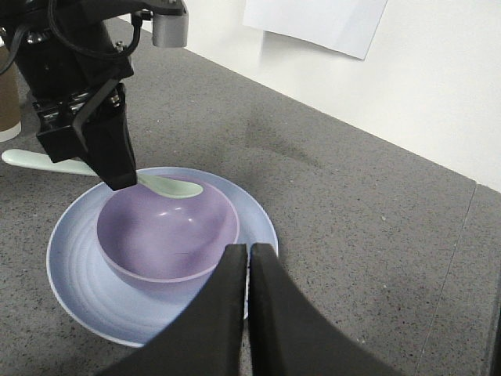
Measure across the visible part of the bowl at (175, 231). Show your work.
Real size: about 12.9 cm
Opposite edges: (98, 241), (239, 224)
Size in pixels = sqrt((239 - 98)^2 + (241 - 224)^2) = 142 px
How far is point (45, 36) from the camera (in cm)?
23.1
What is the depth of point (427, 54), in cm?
56.0
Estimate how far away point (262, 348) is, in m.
0.073
